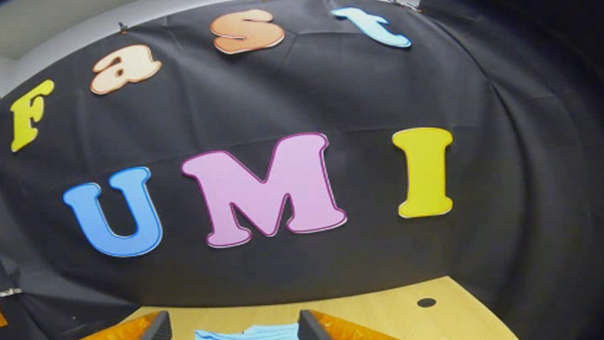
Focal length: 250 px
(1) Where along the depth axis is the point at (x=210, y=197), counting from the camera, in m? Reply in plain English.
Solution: 0.574 m, roughly.
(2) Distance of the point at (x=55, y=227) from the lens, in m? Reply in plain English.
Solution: It's 0.450 m away.
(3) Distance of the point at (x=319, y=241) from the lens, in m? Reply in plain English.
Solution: It's about 0.633 m away.
